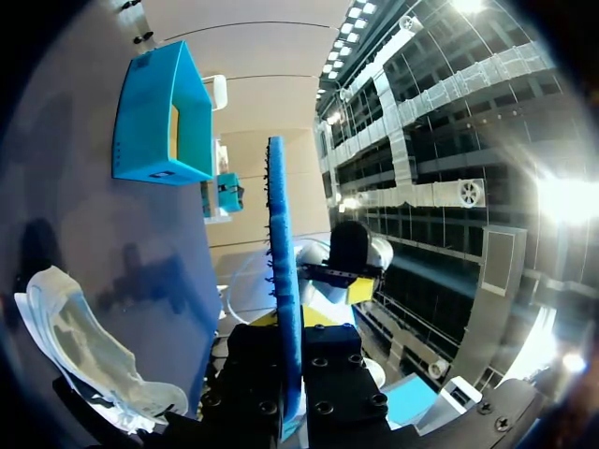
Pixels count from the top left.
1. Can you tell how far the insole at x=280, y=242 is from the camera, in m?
0.070 m
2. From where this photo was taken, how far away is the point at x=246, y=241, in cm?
229.2 cm
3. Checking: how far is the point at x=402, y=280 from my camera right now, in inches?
186.2 in
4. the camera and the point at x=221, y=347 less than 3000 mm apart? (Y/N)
Y
